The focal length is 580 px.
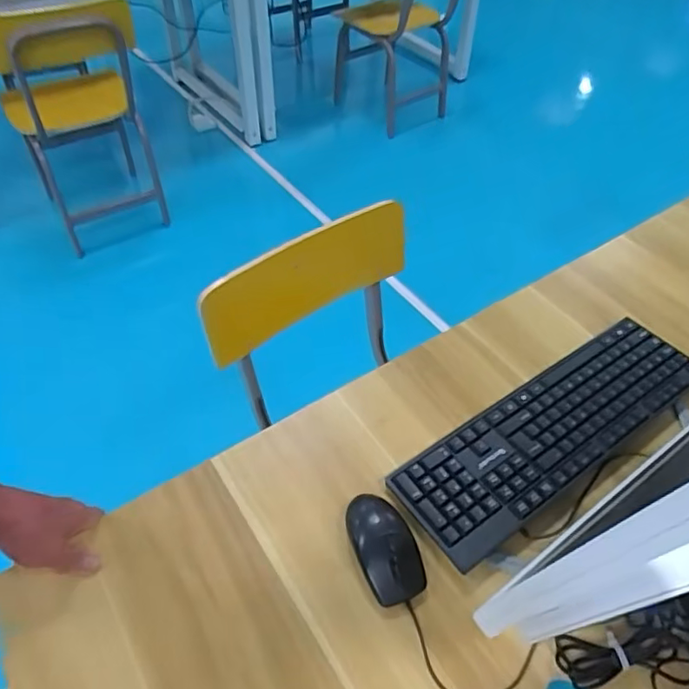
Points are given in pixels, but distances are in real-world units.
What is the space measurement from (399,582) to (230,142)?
8.010ft

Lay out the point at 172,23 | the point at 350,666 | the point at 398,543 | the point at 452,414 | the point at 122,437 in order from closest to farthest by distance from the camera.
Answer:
the point at 350,666
the point at 398,543
the point at 452,414
the point at 122,437
the point at 172,23

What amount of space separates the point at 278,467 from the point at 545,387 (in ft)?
1.11

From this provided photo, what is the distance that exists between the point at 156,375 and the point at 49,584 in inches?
60.94

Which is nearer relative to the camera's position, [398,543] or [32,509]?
[32,509]

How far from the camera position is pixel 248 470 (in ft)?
2.17

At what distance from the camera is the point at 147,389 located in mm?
2092

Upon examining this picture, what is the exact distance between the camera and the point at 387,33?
230.9cm

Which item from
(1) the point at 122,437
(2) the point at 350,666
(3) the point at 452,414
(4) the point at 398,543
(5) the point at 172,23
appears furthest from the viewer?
(5) the point at 172,23

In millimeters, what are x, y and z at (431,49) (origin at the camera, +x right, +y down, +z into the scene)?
(371, -1259, 2424)

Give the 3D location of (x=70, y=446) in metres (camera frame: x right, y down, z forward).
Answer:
(-1.016, 0.376, 2.207)

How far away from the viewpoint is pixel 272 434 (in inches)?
27.41

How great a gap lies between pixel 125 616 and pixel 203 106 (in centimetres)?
254.6

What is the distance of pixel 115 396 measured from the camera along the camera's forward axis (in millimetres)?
2149

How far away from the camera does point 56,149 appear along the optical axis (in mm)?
1960

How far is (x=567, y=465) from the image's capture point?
2.145ft

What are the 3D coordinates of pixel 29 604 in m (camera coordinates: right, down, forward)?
(-0.298, 0.245, 0.570)

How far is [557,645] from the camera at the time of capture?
1.804ft

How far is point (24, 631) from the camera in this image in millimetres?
555

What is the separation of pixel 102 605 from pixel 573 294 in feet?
2.29

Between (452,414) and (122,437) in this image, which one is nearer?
(452,414)

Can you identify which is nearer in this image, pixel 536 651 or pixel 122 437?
pixel 536 651

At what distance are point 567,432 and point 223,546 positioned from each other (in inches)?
16.00
